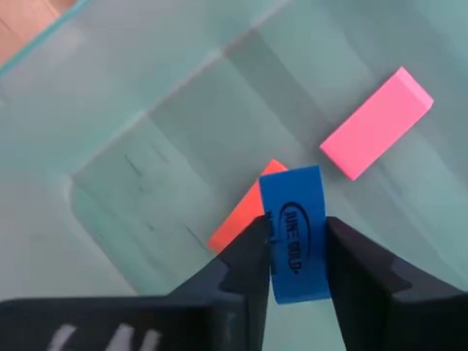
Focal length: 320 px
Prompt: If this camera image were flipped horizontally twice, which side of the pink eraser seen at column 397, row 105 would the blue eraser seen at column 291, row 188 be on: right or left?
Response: left

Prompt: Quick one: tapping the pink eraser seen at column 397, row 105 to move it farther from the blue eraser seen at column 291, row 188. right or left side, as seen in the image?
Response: left

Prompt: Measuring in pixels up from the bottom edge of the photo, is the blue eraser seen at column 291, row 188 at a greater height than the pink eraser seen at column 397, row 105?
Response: no

